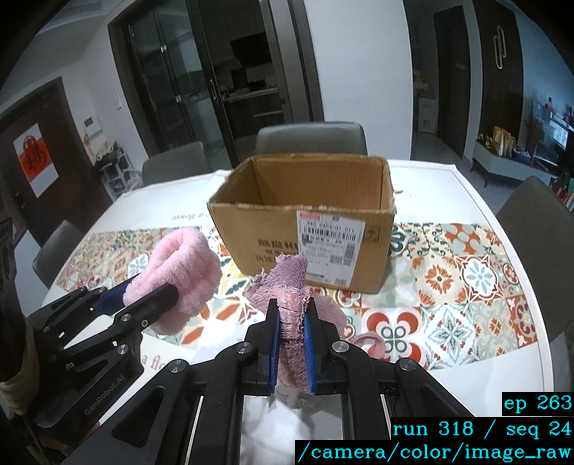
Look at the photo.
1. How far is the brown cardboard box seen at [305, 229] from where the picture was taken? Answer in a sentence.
The estimated depth of the brown cardboard box seen at [305, 229] from the camera is 0.247 m.
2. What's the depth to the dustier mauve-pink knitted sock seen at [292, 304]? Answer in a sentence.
The camera is separated from the dustier mauve-pink knitted sock seen at [292, 304] by 0.115 m.
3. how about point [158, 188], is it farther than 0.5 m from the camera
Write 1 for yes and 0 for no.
1
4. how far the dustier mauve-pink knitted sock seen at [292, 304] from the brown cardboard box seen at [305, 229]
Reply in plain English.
Straight-line distance, the dustier mauve-pink knitted sock seen at [292, 304] to the brown cardboard box seen at [305, 229]: 0.142 m.
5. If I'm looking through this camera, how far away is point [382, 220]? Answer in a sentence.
The z-distance from the camera to point [382, 220] is 0.207 m.
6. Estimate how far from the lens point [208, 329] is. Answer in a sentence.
Along the camera's viewing axis, point [208, 329] is 0.308 m out.
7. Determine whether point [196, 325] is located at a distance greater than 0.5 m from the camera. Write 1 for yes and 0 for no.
0
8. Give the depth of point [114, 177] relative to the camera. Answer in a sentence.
Point [114, 177] is at a depth of 1.547 m.
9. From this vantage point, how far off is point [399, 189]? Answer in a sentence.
The camera is separated from point [399, 189] by 0.481 m.
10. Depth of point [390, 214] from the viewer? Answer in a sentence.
In this image, the depth of point [390, 214] is roughly 0.200 m.
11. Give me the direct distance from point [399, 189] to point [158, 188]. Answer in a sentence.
Measured in 3D, the distance from point [399, 189] to point [158, 188] is 0.874 m.
